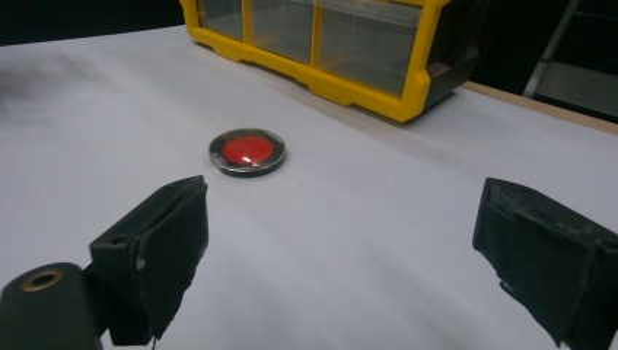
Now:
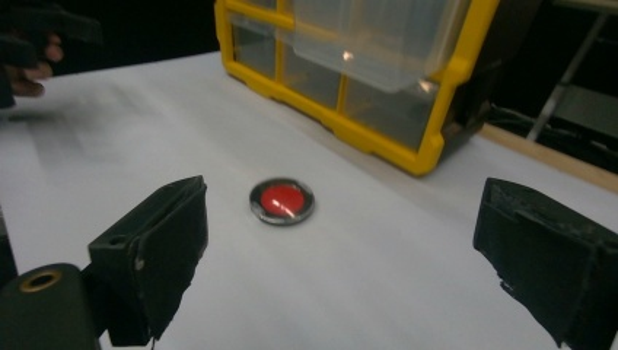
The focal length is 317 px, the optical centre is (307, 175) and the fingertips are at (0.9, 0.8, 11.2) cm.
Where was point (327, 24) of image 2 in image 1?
out of view
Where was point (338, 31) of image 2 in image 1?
out of view
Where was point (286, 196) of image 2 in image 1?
[253, 145]
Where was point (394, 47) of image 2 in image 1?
out of view
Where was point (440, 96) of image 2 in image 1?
[423, 21]
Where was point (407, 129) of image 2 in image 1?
[389, 78]
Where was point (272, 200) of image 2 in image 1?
[236, 150]
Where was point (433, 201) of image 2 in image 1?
[422, 148]
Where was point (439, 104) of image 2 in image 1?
[422, 31]
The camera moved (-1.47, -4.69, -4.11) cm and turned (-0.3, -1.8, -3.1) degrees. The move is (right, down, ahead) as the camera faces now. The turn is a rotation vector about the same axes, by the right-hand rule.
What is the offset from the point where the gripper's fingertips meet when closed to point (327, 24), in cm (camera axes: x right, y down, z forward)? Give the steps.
Match in image 1: out of view, so can't triangulate
Depth by eye ≈ 26.2 cm
Right of the camera = (x - centre x) * depth / focal length = (327 - 307) * 26.2 / 317 = 1.7 cm
Down from the camera = (y - centre y) * depth / focal length = (24 - 175) * 26.2 / 317 = -12.5 cm
Offset = (right, down, depth) - fingertips = (1.7, -12.5, 26.2) - (0.9, 0.8, 11.2) = (0.8, -13.3, 15.0) cm
Between the fingers? no
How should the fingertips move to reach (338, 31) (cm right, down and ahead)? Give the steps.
Match in image 1: out of view, so can't triangulate
Depth by eye ≈ 25.6 cm
Right of the camera = (x - centre x) * depth / focal length = (338 - 307) * 25.6 / 317 = 2.5 cm
Down from the camera = (y - centre y) * depth / focal length = (31 - 175) * 25.6 / 317 = -11.6 cm
Offset = (right, down, depth) - fingertips = (2.5, -11.6, 25.6) - (0.9, 0.8, 11.2) = (1.6, -12.4, 14.4) cm
Between the fingers? no
